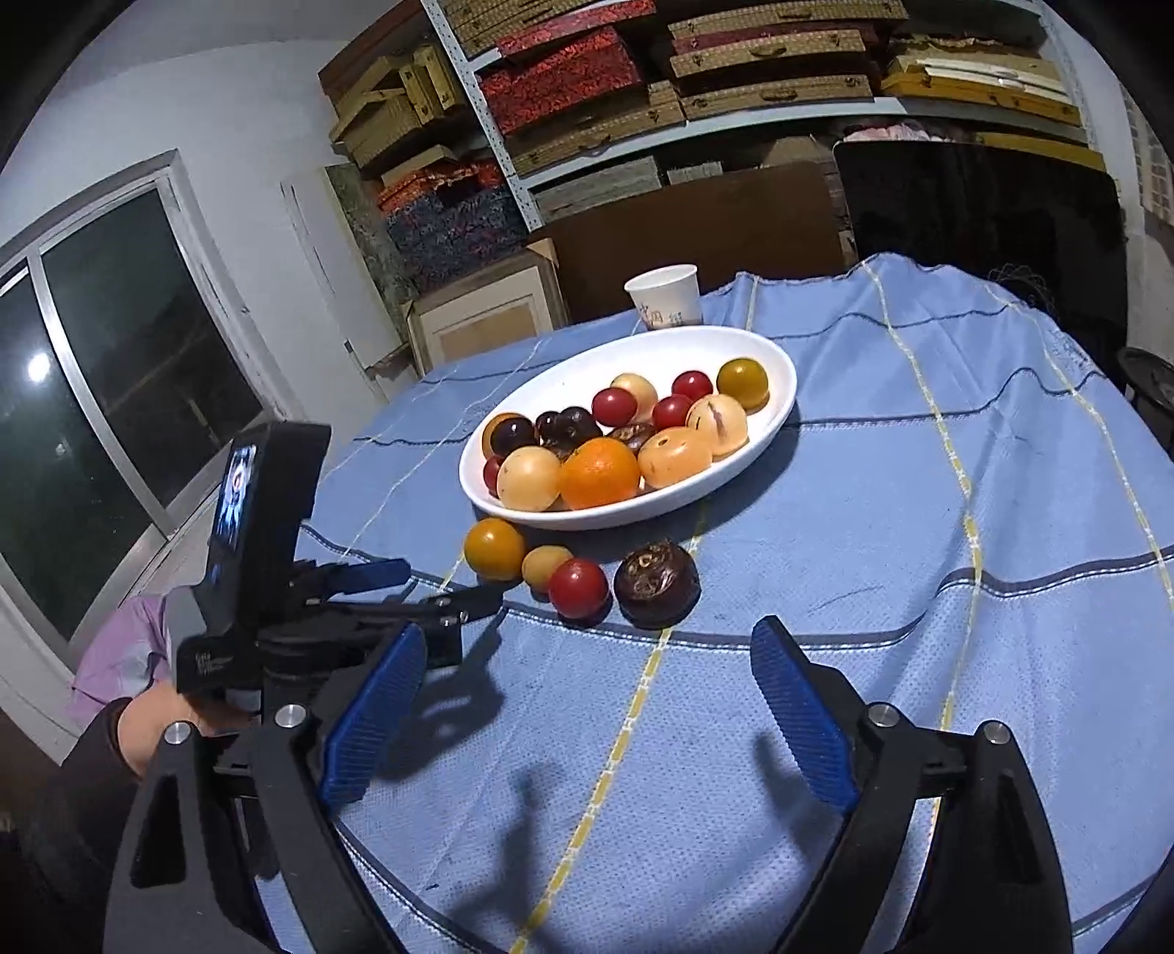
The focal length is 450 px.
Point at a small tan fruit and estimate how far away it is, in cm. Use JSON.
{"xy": [544, 566], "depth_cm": 23.4}
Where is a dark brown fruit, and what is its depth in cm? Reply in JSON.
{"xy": [655, 580], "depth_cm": 20.1}
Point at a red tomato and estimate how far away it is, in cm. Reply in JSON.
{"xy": [577, 585], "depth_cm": 21.0}
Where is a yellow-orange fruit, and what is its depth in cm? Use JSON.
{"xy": [495, 549], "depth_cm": 25.1}
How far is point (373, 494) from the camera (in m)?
0.43
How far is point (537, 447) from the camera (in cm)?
26.9
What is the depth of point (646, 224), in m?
1.09
